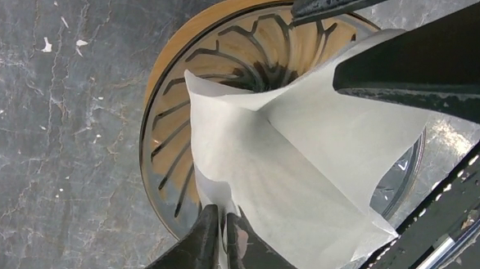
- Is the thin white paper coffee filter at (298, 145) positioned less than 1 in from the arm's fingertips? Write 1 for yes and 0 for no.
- 0
